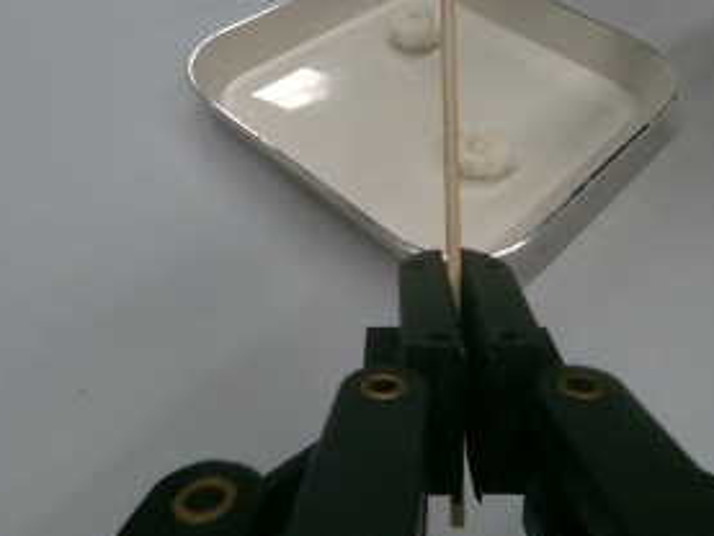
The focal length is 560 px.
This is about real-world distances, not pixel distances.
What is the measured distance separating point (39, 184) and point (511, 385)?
0.188 m

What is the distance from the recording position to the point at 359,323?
16.6cm

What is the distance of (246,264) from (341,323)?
38 millimetres

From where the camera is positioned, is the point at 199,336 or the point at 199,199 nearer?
the point at 199,336

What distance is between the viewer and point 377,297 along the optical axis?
171 millimetres

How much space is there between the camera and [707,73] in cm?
24.1

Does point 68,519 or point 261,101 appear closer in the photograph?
point 68,519

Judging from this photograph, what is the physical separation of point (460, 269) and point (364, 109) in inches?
5.56

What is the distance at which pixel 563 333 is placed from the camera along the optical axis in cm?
16.3

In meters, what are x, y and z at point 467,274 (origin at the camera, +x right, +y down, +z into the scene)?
(0.019, 0.001, 0.092)

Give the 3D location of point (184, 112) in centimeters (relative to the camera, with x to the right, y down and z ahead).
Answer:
(-6.8, -6.2, 22.5)

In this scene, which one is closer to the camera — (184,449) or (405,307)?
(405,307)

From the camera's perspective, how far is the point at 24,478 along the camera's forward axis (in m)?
0.141

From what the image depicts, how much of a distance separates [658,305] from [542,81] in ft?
0.372

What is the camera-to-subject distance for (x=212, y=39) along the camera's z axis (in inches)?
8.70

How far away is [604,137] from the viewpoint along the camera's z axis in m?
0.212

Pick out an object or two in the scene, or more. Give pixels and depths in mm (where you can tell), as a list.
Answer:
- tray (233, 55): 230 mm
- skewer (447, 122)

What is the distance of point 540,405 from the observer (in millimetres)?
67
